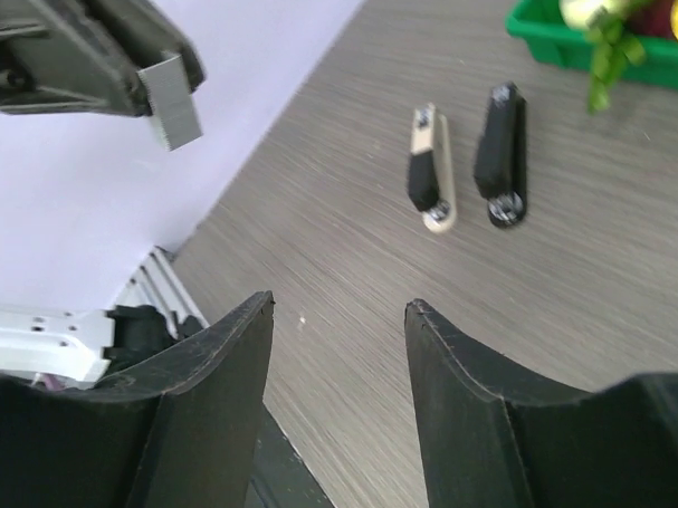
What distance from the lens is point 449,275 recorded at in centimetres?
42.9

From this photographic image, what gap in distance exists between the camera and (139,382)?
7.4 centimetres

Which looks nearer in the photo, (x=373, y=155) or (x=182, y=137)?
(x=182, y=137)

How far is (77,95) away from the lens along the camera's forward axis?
0.472ft

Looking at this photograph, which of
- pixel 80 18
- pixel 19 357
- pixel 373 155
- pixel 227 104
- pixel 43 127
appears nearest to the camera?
pixel 80 18

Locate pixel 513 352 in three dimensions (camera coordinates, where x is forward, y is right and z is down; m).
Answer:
(0.366, 0.147, 0.083)

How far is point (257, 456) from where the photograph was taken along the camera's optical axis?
0.48 meters

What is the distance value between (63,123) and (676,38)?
0.72 m

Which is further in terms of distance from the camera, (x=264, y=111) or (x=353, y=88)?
(x=264, y=111)

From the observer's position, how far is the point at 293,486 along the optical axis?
0.44m

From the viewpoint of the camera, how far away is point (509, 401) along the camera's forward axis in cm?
5.8

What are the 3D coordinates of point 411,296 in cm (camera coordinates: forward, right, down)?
(44.5, 7.4, 4.3)

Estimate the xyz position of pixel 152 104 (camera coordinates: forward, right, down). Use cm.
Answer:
(12.7, -5.4, -4.3)

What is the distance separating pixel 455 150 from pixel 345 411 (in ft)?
1.00

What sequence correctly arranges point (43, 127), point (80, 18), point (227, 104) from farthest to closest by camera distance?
point (227, 104) → point (43, 127) → point (80, 18)

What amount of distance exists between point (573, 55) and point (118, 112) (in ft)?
1.45

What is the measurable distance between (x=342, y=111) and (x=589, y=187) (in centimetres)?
36.4

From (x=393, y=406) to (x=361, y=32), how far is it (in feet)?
1.87

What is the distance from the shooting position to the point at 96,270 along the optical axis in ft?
2.47

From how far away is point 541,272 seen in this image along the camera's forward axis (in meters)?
0.38

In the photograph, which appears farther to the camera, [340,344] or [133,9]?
[340,344]

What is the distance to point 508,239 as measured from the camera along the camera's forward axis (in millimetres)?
408

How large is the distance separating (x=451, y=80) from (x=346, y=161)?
0.17 metres
